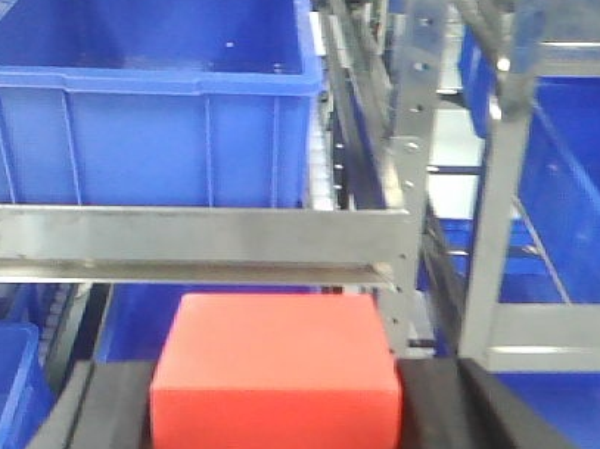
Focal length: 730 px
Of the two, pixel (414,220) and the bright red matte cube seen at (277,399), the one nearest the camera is the bright red matte cube seen at (277,399).
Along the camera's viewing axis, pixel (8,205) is 29 inches out.
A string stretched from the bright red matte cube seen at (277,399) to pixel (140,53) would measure 43 inches.
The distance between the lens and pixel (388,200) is 30 inches.
